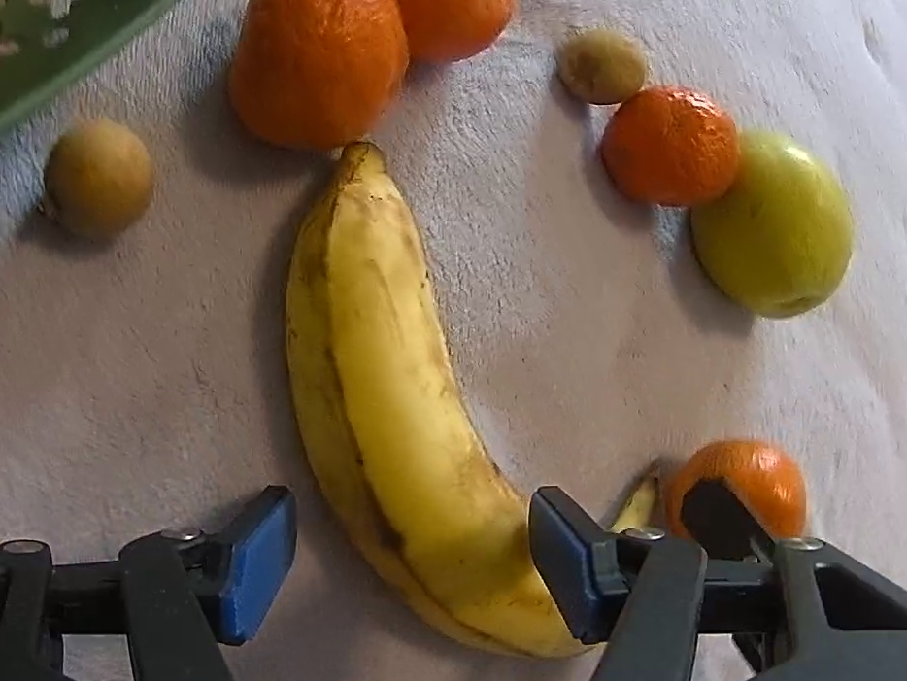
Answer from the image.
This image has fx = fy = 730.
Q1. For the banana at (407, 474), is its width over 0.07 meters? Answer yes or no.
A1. no

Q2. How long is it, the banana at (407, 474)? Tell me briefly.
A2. Around 0.113 meters long.

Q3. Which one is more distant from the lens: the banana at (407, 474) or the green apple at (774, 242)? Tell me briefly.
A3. That's the green apple.

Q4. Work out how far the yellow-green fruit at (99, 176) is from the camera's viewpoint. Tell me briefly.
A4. Looks like 0.130 meters.

